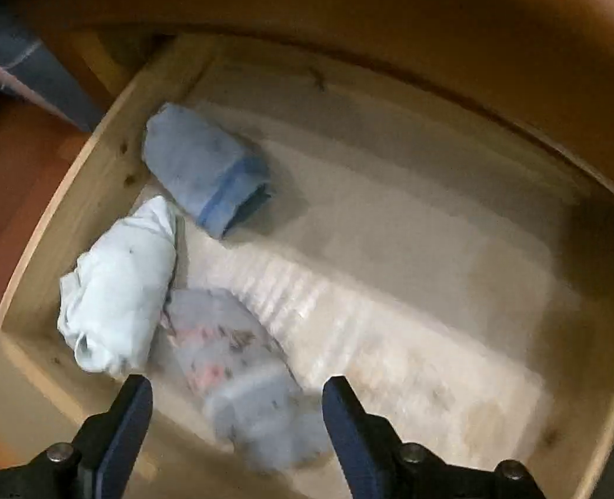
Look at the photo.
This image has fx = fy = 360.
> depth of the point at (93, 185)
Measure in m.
0.203 metres.
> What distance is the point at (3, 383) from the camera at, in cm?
12.3 centimetres.
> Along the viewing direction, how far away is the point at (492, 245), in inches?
8.1 inches.
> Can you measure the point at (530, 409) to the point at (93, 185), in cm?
31.2 centimetres.
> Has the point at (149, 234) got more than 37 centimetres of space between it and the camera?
No.
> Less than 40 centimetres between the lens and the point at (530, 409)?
Yes.
